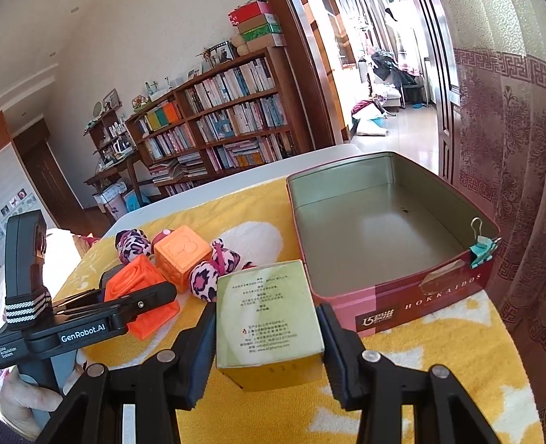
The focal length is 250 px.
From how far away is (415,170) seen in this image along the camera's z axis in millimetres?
292

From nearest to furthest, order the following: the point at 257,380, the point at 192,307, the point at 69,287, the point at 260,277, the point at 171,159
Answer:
the point at 257,380, the point at 260,277, the point at 192,307, the point at 69,287, the point at 171,159

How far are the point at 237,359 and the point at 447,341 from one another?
168 millimetres

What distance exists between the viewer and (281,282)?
111mm

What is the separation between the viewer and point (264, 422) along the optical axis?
13.5 cm

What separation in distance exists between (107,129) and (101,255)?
8.353ft

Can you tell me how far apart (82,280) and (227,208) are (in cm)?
38.2

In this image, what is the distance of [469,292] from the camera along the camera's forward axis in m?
0.159

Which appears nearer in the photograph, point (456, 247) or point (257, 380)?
point (257, 380)

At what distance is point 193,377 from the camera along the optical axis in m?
0.066

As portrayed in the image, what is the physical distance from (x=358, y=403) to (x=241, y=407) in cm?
13.7

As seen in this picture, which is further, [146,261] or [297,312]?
[146,261]

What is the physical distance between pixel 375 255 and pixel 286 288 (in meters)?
0.178

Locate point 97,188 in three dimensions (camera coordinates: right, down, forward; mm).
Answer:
(-2388, -527, 2739)

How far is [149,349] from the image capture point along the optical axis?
0.747ft

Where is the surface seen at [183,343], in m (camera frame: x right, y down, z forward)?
(-0.034, 0.046, 0.081)

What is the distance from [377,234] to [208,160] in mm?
1806

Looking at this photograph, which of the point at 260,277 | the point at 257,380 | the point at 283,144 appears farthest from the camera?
the point at 283,144

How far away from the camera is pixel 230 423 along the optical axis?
0.140 metres

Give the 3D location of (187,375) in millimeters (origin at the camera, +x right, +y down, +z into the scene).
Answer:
(-28, 49, 65)

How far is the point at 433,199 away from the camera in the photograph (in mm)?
265

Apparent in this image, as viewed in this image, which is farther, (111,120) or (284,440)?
(111,120)

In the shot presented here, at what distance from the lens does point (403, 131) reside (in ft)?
8.715
